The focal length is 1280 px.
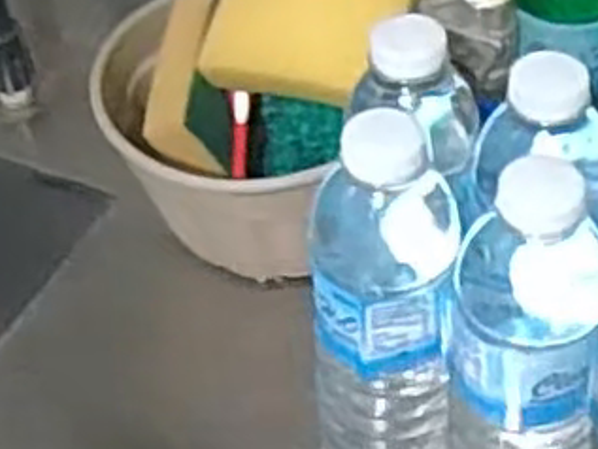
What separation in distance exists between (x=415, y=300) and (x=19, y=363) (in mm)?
243

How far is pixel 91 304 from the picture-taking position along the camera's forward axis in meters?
0.678

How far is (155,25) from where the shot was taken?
2.325 feet

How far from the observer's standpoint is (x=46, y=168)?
2.708ft

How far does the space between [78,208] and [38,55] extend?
0.348ft

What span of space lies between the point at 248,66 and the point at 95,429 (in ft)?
0.661

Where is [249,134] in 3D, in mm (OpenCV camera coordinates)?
(-27, -49, 702)

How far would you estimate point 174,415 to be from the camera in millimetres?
646

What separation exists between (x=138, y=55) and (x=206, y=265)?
0.398ft

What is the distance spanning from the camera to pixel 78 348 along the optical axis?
66.5 centimetres

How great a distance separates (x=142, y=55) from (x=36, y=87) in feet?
0.487

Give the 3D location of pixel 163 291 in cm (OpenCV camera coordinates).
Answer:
(-7.2, 3.5, 68.7)

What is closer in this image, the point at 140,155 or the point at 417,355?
the point at 417,355

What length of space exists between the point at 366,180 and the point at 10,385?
25.9 centimetres

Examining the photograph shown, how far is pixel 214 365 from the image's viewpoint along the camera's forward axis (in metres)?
0.659

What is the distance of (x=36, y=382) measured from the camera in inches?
25.77

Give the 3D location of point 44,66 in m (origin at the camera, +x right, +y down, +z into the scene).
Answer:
(-0.167, -0.104, 0.843)

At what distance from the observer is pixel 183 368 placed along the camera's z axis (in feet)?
2.169

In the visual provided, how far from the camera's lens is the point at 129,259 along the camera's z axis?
2.277 ft
